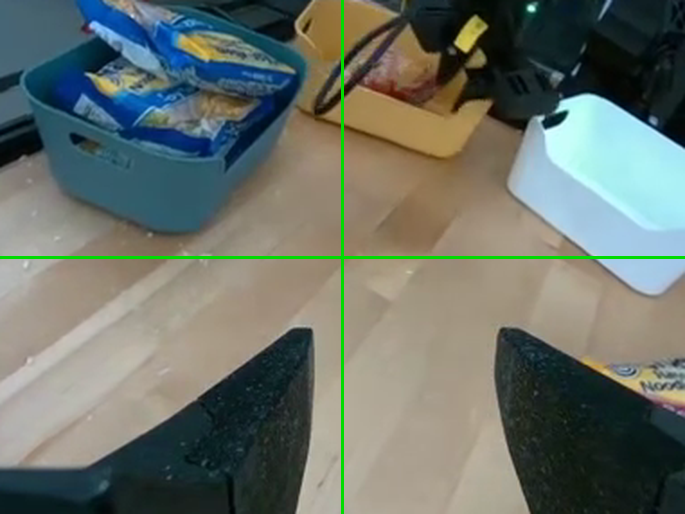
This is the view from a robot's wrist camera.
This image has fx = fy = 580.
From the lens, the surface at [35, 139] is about 45.1 cm away.
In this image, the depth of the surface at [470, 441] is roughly 36.8 cm.
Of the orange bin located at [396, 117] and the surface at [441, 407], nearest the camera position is the surface at [441, 407].
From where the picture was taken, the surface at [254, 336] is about 38.3 cm away.
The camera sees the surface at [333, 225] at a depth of 48.8 cm.
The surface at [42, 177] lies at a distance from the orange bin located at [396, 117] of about 31.2 cm.
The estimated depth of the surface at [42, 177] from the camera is 43.9 cm.
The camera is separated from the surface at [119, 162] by 38.5 cm.
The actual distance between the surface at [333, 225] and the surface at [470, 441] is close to 20.6 cm.
